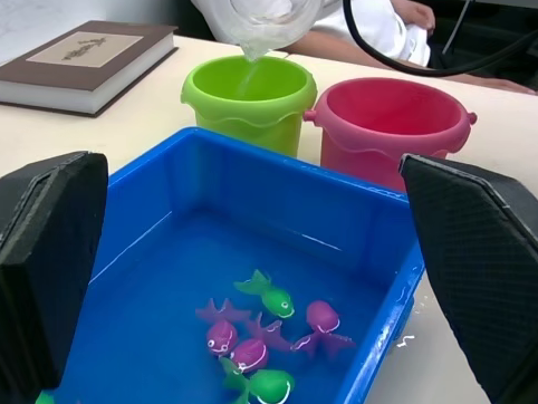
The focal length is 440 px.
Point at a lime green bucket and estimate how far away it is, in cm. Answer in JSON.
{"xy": [255, 112], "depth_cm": 32.7}
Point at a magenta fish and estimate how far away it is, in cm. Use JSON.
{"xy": [322, 316], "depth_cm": 25.5}
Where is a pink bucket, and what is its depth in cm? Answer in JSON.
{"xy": [373, 118], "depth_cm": 38.1}
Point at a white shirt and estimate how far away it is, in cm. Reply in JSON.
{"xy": [401, 40], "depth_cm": 90.1}
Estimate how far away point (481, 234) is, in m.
0.07
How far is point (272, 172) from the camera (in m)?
0.30
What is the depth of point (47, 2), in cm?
72.3
